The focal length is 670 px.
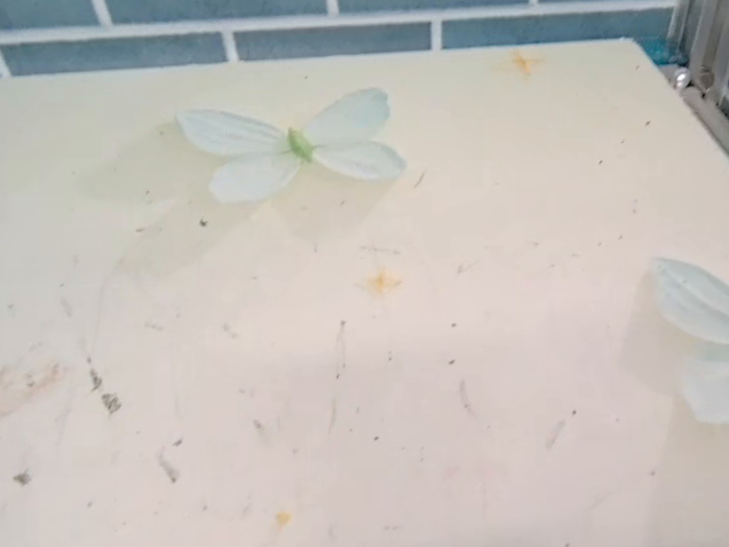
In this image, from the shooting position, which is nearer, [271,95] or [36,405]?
[36,405]

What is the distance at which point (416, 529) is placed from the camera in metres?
0.19

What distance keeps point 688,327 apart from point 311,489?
151 millimetres

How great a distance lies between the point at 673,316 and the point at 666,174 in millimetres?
96

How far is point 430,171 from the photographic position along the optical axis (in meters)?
0.33

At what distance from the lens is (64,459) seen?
22.8 cm

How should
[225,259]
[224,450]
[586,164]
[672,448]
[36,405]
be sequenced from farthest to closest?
[586,164] > [225,259] > [36,405] > [224,450] > [672,448]

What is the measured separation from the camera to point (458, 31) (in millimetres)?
453

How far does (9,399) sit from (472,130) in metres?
0.23

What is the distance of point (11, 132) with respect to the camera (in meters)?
0.38

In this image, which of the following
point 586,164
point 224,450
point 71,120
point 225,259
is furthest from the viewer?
point 71,120

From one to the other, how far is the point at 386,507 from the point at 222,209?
6.46 inches

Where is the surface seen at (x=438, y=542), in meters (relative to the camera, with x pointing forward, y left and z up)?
(0.189, -0.022, -0.074)

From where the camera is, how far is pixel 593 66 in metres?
0.40

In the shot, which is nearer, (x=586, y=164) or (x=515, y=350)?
(x=515, y=350)

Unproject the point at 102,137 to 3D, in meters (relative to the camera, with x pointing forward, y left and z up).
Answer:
(0.371, 0.121, 0.058)

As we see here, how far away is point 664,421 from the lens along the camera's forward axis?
0.21m

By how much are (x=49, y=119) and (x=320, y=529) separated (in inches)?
10.68

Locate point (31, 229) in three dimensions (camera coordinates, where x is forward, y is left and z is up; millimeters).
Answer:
(318, 133, 14)

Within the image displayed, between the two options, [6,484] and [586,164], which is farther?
[586,164]

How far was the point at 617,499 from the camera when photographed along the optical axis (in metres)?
0.19

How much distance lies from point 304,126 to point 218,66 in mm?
83

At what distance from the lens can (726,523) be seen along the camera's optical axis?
18.0 cm
